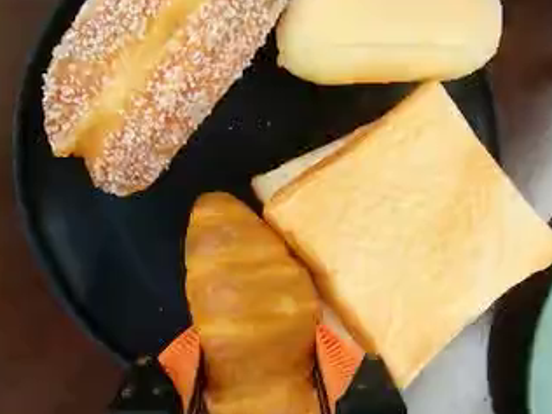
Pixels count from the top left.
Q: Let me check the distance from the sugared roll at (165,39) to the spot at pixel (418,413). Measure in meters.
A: roughly 0.246 meters
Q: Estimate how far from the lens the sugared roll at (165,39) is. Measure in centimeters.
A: roughly 16.2 centimeters
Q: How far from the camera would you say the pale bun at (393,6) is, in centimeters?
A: roughly 19.2 centimeters
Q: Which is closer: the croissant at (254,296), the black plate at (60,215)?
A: the croissant
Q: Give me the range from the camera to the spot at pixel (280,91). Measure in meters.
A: roughly 0.231 meters
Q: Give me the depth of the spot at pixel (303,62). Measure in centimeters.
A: roughly 20.1 centimeters
